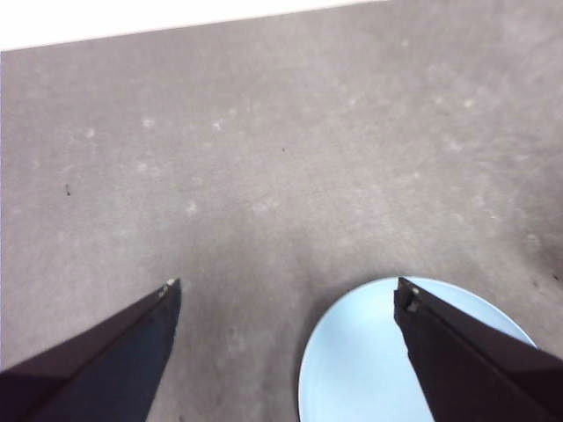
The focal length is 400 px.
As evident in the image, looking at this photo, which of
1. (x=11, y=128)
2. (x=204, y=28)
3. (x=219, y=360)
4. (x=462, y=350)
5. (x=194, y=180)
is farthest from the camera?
(x=204, y=28)

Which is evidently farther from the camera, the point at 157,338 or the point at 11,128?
the point at 11,128

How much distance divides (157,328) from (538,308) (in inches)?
15.15

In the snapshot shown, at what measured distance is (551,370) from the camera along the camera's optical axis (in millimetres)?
72

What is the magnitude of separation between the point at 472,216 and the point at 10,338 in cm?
45.4

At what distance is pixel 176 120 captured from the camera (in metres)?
0.50

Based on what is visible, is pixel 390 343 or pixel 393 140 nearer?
pixel 390 343

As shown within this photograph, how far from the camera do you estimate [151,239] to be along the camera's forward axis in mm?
395

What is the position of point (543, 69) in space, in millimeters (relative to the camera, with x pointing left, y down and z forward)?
(-386, -217, 607)

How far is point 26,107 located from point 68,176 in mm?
138

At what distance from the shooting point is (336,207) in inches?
17.01

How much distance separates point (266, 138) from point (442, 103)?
0.25 m

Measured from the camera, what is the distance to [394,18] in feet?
2.20

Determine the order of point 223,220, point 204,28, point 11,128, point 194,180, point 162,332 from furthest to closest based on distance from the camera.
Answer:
point 204,28, point 11,128, point 194,180, point 223,220, point 162,332

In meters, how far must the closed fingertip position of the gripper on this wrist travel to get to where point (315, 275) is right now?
0.25

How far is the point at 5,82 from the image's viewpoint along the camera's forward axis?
52.4 centimetres

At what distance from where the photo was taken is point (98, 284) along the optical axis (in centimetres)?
36.4

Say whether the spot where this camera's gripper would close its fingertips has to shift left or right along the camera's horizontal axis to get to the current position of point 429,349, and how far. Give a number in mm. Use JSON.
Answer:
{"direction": "right", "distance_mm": 37}

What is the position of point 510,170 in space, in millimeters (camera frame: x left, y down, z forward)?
(-266, -50, 481)

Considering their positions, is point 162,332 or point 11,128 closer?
point 162,332

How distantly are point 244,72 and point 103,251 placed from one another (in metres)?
0.32

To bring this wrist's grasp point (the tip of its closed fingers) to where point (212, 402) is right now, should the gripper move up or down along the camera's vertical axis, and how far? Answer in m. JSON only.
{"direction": "down", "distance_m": 0.121}

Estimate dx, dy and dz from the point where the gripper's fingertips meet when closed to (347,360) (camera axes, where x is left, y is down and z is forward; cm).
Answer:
(-4.9, 9.6, 19.9)

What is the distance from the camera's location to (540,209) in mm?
448

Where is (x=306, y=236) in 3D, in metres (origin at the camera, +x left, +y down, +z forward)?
(-0.019, 0.026, 0.408)

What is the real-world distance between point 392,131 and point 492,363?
0.46 m

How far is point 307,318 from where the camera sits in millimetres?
356
